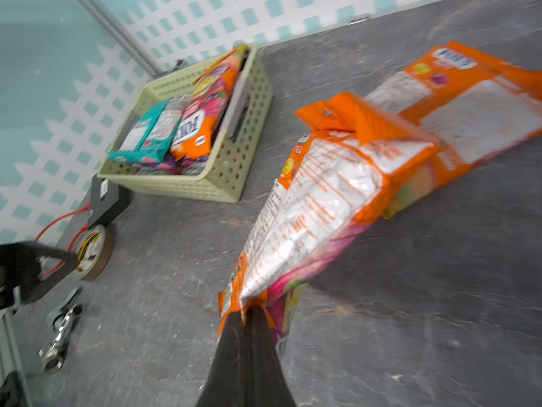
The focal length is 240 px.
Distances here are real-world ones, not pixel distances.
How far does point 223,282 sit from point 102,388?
0.23 meters

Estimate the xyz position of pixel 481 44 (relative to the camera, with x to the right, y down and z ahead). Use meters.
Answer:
(0.225, -0.161, 0.281)

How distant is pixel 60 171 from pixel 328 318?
28.85 inches

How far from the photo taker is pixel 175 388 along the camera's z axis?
0.897 ft

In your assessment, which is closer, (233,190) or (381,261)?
(381,261)

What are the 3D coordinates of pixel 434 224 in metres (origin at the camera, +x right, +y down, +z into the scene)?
(0.142, 0.017, 0.230)

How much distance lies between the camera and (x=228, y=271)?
30.4 centimetres

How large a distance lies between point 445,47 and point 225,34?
43.6cm

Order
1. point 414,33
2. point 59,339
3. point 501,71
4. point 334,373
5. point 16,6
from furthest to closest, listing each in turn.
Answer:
point 16,6 > point 59,339 > point 414,33 > point 501,71 > point 334,373

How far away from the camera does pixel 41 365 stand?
39.5 centimetres

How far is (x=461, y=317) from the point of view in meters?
0.20

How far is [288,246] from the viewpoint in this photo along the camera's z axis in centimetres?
8.7

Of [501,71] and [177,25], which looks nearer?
[501,71]

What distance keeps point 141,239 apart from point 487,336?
0.44m

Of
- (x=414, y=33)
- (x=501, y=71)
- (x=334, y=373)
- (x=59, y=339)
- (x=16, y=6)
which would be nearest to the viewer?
(x=334, y=373)

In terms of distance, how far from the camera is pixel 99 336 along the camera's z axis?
1.183 feet

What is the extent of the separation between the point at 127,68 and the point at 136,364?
734mm

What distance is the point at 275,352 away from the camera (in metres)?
0.07

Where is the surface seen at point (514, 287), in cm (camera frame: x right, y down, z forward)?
(17.2, 5.5, 19.5)

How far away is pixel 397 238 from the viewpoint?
23.8cm

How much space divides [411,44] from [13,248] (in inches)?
21.08

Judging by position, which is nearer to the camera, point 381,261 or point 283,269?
point 283,269

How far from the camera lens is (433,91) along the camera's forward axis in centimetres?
26.2
